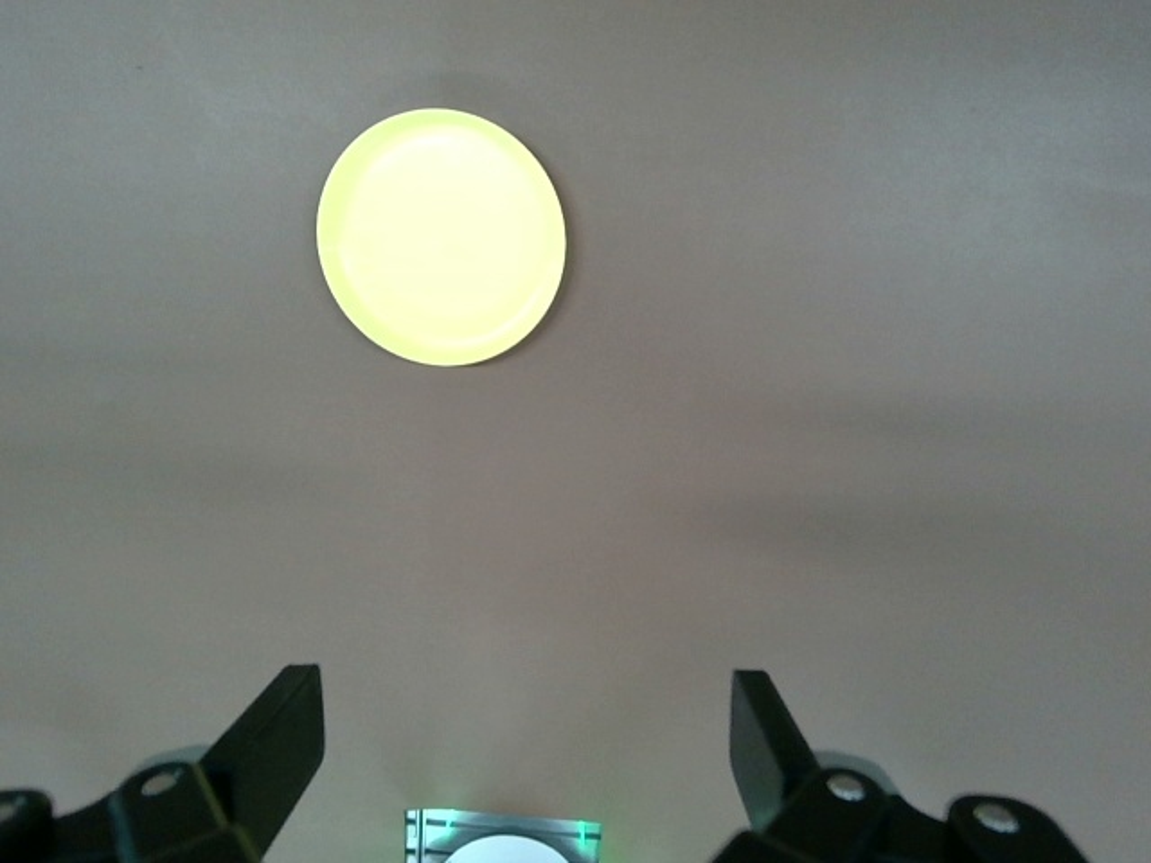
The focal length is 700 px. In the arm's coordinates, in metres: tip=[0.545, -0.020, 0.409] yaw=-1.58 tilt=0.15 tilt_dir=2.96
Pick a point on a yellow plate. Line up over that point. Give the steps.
Yellow plate: at (441, 241)
Where the gripper would land: (573, 377)
Gap right in the picture ≈ -0.099 m
Gap up in the picture ≈ 0.106 m
Picture right, in the arm's axes = (cos(yaw), sin(yaw)) = (cos(-1.58), sin(-1.58)) = (-0.009, -1.000)
Picture up, in the arm's axes = (-sin(yaw), cos(yaw)) = (1.000, -0.009)
Move = gap right × picture right + gap up × picture up = -0.099 × (-0.009, -1.000) + 0.106 × (1.000, -0.009) = (0.107, 0.098) m
Goal = tip + move = (0.545, -0.020) + (0.107, 0.098) = (0.652, 0.078) m
Length of the move = √(0.107² + 0.098²) = 0.145 m
Lined up already (within 0.02 m)? 0.145 ≥ 0.02, so no
